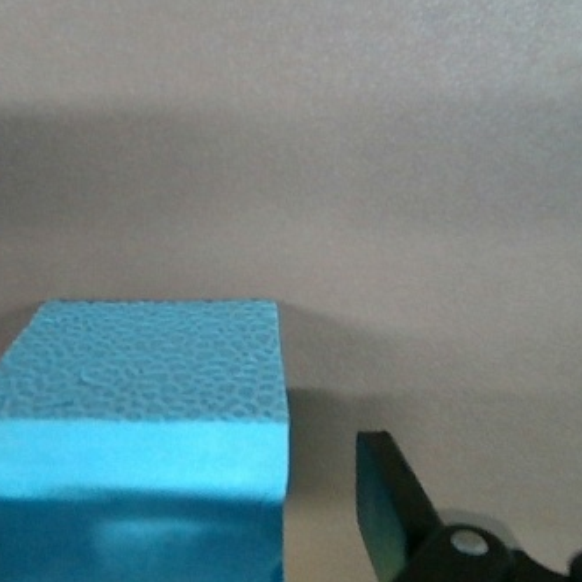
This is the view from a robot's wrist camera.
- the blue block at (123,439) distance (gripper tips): 5.1 centimeters.
